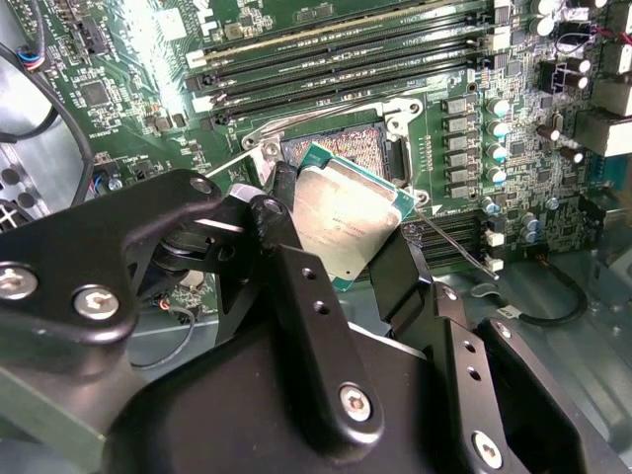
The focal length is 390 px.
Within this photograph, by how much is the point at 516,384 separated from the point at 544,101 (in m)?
0.177

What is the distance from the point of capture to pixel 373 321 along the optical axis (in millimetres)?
253

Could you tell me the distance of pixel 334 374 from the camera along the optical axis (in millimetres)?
67

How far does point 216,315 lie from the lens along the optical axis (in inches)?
11.45

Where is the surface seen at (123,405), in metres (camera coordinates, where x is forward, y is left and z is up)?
(0.060, 0.030, -0.027)

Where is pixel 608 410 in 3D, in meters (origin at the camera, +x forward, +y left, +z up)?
(0.177, -0.134, -0.080)

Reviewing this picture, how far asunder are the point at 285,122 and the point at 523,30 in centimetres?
13.1

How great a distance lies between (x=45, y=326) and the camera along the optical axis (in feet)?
0.184

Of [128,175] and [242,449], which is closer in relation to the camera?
[242,449]

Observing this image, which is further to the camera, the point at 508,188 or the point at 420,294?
the point at 508,188

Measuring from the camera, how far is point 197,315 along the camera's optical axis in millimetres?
289

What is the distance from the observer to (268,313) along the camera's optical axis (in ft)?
0.295

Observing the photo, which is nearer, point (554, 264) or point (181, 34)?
point (181, 34)

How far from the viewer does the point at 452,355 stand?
0.090 m

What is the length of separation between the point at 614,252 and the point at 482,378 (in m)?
0.203

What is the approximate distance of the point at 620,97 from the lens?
0.192 m

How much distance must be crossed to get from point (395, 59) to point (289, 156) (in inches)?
2.99

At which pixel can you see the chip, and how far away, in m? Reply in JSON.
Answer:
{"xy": [346, 222], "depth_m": 0.146}
